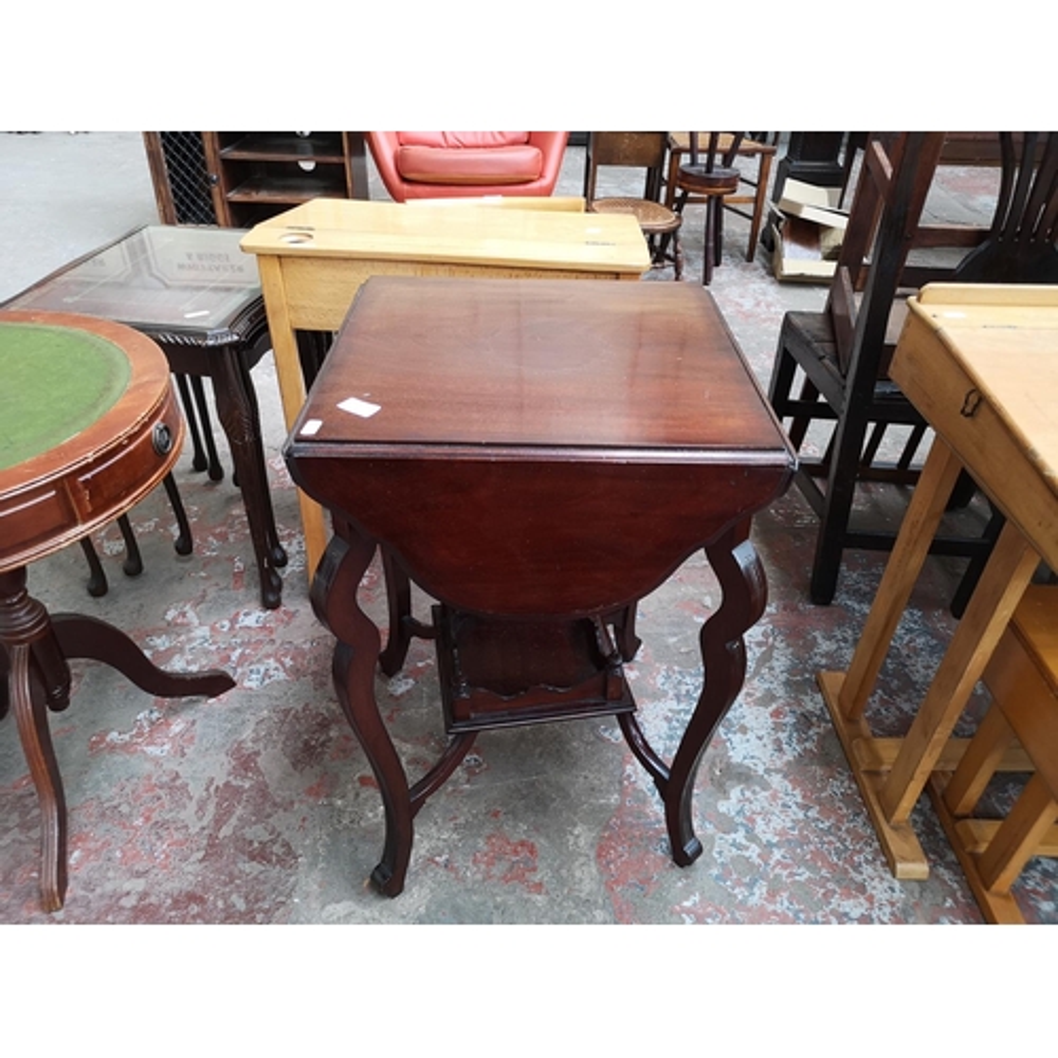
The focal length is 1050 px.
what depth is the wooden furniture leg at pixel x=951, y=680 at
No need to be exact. 1.3 m.
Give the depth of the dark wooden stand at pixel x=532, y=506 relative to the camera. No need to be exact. 1.0 m.
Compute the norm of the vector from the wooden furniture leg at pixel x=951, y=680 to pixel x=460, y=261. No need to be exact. 0.9 m.
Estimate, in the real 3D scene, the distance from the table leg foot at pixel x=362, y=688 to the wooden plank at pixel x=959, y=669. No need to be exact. 0.7 m.
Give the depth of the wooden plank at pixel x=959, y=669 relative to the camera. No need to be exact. 1.3 m.
